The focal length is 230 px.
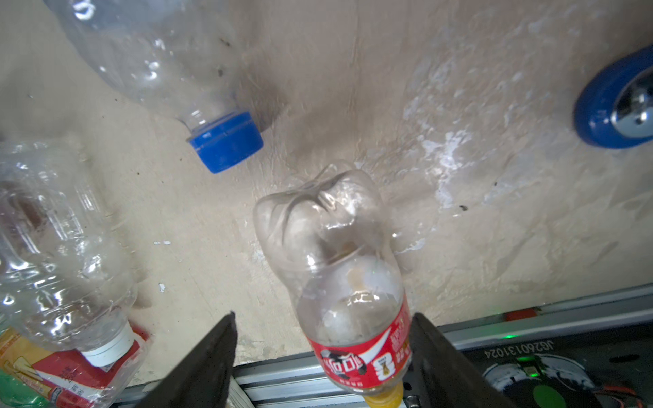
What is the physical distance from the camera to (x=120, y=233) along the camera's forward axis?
0.182m

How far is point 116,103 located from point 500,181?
0.228m

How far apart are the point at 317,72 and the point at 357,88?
22 millimetres

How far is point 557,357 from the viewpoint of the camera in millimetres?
164

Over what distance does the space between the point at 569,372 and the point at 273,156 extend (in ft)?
0.783

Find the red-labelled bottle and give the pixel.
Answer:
(353, 293)

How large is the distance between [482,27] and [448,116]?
0.036 meters

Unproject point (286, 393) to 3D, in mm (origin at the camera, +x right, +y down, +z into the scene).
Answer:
(-39, 191, 244)

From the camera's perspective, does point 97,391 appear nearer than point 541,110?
No

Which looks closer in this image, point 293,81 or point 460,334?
point 293,81

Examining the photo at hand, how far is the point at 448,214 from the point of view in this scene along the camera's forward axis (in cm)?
13.7

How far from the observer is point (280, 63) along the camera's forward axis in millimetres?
118

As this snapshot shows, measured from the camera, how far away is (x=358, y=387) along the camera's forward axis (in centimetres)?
12.1

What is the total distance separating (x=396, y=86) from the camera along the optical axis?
11.4 centimetres

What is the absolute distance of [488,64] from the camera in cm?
10.6

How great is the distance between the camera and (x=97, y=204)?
174 millimetres

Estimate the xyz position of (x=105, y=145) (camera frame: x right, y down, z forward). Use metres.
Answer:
(-0.144, -0.035, 0.152)

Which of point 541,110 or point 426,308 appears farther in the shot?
point 426,308
